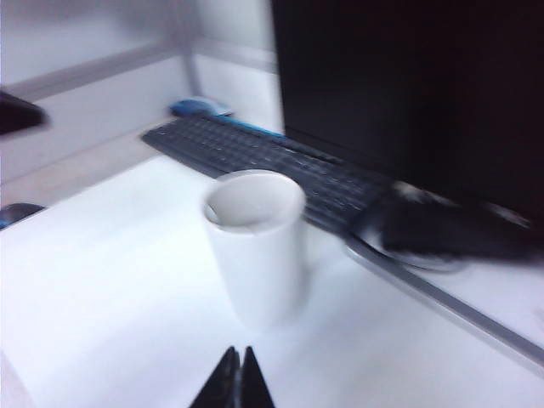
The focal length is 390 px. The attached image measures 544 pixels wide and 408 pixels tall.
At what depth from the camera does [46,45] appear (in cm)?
68.5

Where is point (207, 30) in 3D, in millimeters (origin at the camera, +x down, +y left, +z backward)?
(-367, 147, -825)

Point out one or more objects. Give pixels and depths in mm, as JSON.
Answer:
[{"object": "cup", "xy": [259, 246], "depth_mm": 282}]

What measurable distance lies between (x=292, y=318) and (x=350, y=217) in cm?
13.0

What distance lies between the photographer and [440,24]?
27.8cm

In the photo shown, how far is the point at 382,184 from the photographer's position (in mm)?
469

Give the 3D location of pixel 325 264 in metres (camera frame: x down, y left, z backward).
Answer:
(0.066, -0.052, -0.408)

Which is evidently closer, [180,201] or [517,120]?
[517,120]

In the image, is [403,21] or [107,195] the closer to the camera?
[403,21]

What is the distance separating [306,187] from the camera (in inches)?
18.89

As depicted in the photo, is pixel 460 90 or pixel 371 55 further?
pixel 371 55

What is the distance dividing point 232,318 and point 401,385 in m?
0.156

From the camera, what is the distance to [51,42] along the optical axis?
27.13 inches

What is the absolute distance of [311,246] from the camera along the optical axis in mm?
433

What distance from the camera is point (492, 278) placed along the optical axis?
1.219ft

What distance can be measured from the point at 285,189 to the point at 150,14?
2.168 ft

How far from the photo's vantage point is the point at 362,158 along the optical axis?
1.314ft

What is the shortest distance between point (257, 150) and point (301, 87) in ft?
0.551
